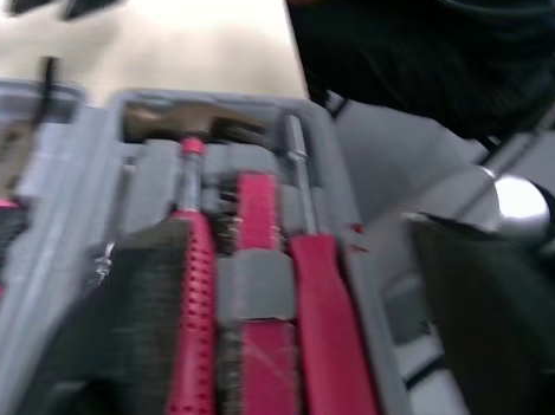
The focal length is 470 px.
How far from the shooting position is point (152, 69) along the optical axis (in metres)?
0.293

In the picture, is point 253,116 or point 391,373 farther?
point 253,116

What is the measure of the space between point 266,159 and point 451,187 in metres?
0.238

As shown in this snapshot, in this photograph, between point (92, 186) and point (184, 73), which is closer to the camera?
point (92, 186)

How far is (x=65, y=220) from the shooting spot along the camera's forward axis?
0.576 feet

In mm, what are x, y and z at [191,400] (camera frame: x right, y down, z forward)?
(-26, 58, 140)

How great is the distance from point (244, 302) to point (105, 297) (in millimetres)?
101

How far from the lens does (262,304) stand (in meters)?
0.168

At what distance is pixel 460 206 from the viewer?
1.260 ft

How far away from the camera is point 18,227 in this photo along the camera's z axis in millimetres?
172

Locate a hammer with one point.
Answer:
(197, 309)

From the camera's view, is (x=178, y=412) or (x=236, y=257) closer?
(x=178, y=412)

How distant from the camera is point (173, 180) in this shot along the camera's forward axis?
209 mm

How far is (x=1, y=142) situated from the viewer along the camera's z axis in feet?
0.665

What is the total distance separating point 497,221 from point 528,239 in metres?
0.023

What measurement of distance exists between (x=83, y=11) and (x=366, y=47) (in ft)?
2.419

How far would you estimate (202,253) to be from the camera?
18.1 centimetres

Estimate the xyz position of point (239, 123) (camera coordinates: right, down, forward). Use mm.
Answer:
(-20, -44, 241)
